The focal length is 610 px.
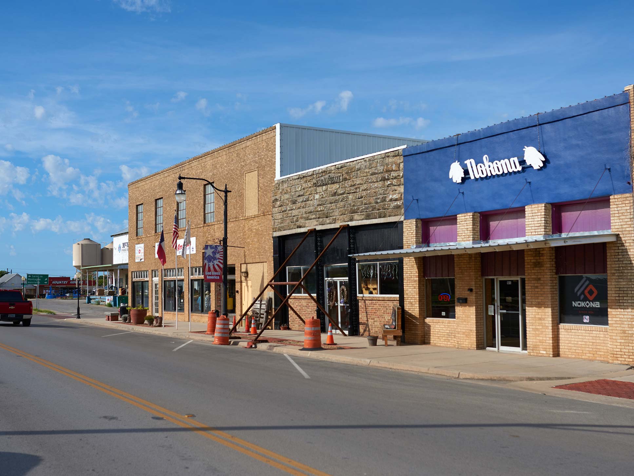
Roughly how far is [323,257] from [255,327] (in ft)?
12.6

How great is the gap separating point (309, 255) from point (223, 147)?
29.5ft

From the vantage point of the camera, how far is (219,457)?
22.2 ft

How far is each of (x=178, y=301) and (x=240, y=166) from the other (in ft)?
35.4

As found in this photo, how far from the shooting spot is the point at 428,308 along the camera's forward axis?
780 inches

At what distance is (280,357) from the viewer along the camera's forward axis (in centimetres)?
1753

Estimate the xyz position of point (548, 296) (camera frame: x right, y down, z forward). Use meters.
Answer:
(6.01, 1.51, 15.88)

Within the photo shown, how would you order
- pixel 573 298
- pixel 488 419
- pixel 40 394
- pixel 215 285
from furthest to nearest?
pixel 215 285
pixel 573 298
pixel 40 394
pixel 488 419

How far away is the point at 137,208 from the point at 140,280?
16.5 ft

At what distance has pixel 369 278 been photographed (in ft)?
72.8

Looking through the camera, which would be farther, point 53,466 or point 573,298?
point 573,298

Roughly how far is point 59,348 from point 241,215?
39.7 feet

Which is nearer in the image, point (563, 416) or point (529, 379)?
point (563, 416)

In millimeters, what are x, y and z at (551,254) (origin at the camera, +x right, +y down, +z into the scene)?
(6075, 433, 15853)

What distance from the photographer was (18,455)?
6.97 meters

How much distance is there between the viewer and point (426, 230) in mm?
19991

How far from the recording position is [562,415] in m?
9.34

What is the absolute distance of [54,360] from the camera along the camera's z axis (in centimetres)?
1602

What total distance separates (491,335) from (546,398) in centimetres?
697

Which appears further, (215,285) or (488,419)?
(215,285)

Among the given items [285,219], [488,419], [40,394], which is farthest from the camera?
[285,219]

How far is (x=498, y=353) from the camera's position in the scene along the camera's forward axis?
1716 cm

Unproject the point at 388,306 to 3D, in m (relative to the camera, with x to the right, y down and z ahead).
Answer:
(2.48, 2.37, 21.20)
